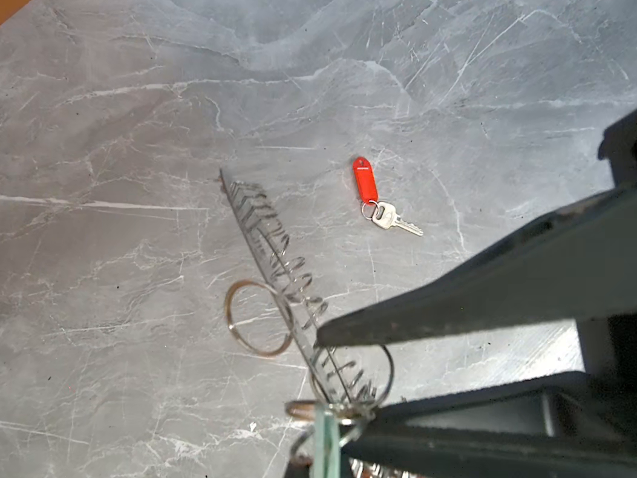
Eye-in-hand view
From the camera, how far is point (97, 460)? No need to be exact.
38 centimetres
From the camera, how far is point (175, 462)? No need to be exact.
38 centimetres
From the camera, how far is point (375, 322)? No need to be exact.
9 centimetres
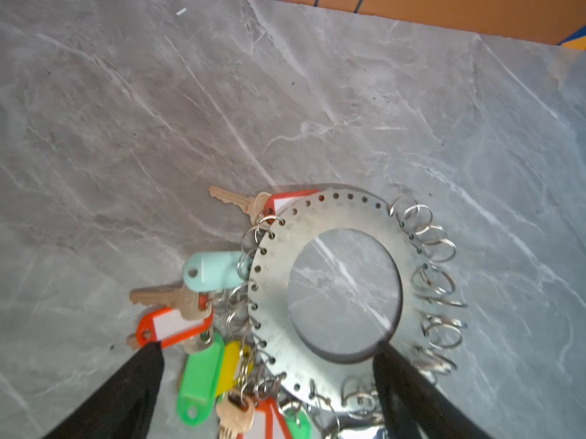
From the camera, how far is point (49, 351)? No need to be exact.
14 centimetres
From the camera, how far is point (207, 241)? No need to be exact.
17 centimetres
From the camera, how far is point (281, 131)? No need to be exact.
19 centimetres
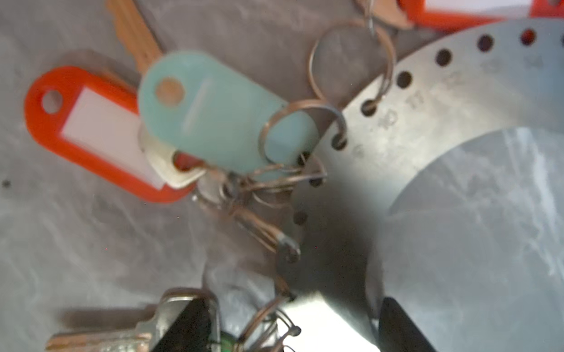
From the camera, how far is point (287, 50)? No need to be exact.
8 centimetres
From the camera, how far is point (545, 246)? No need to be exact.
10 centimetres
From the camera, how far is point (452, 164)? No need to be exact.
9 centimetres
